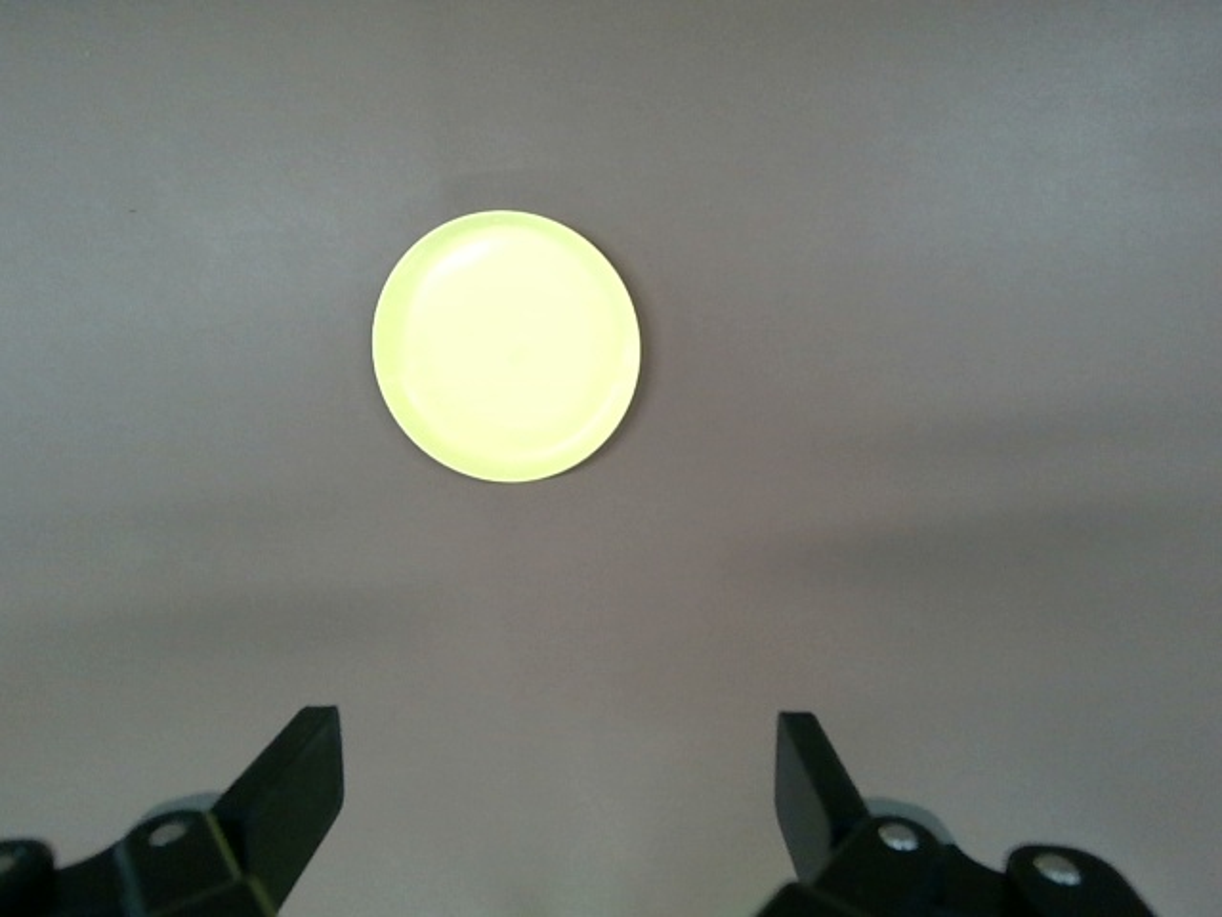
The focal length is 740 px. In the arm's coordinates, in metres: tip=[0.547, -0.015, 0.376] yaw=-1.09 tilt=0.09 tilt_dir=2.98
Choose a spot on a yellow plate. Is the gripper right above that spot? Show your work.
Yellow plate: at (506, 335)
Spot straight below the gripper: (624, 445)
Error right in the picture ~ -0.081 m
Error up in the picture ~ 0.080 m
Picture right, in the arm's axes = (cos(yaw), sin(yaw)) = (cos(-1.09), sin(-1.09)) = (0.462, -0.887)
Picture up, in the arm's axes = (-sin(yaw), cos(yaw)) = (0.887, 0.462)
Move = error right * picture right + error up * picture up = -0.081 * (0.462, -0.887) + 0.080 * (0.887, 0.462) = (0.034, 0.109) m
Target = tip + move = (0.547, -0.015) + (0.034, 0.109) = (0.581, 0.094) m
Distance to move = sqrt(0.034**2 + 0.109**2) = 0.114 m
Lined up (within 0.02 m)? 0.114 >= 0.02, so no
